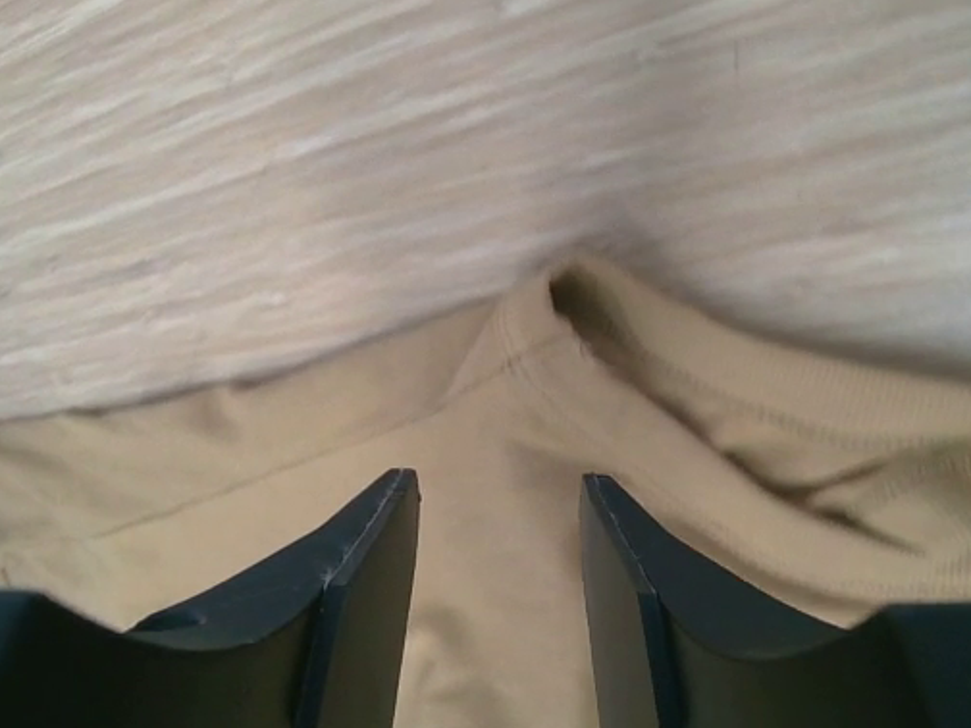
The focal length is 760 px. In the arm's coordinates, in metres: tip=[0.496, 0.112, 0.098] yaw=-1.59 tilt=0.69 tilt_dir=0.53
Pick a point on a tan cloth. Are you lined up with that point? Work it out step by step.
Tan cloth: at (854, 488)
Going straight down, the gripper lands at: (605, 384)
Offset right in the picture ≈ 0.069 m
Offset up in the picture ≈ -0.022 m
Picture right, in the arm's axes = (cos(yaw), sin(yaw)) = (cos(-1.59), sin(-1.59)) = (-0.019, -1.000)
Picture up, in the arm's axes = (-sin(yaw), cos(yaw)) = (1.000, -0.019)
Move = offset right × picture right + offset up × picture up = 0.069 × (-0.019, -1.000) + (-0.022) × (1.000, -0.019) = (-0.023, -0.069) m
New position = tip + move = (0.496, 0.112) + (-0.023, -0.069) = (0.473, 0.043) m
Distance to move = √((-0.023)² + (-0.069)²) = 0.073 m
Lined up (within 0.02 m)? 0.073 ≥ 0.02, so no
